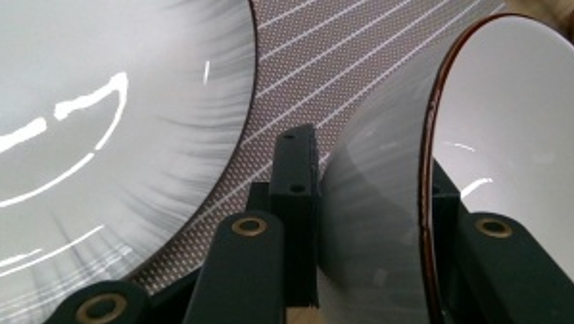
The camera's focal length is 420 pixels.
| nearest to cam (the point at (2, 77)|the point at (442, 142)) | The point at (2, 77). |
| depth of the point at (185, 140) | 14.2 centimeters. |
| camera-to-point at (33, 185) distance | 12.9 centimeters. |
